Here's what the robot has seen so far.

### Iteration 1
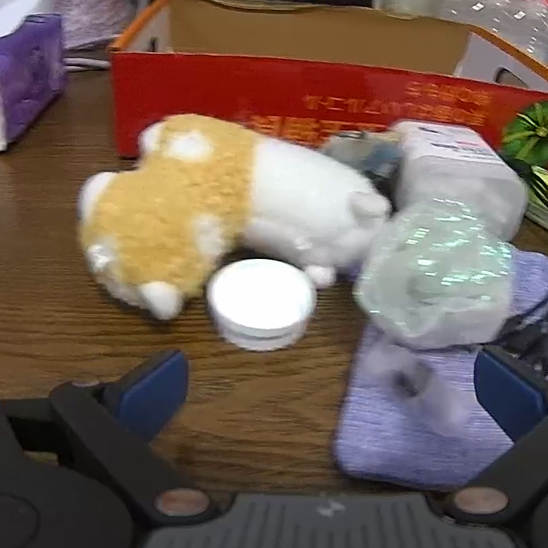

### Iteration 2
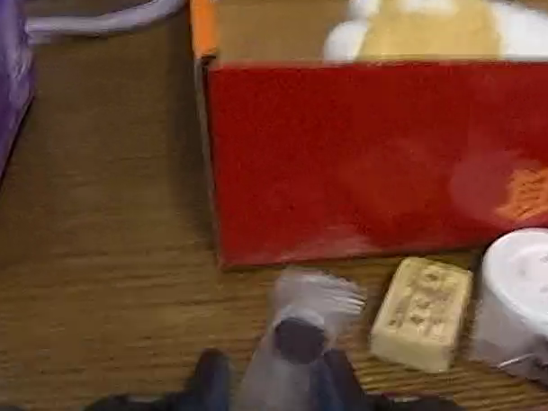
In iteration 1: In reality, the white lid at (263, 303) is 43 millimeters wide.
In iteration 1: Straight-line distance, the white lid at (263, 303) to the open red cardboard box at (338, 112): 165 millimeters.
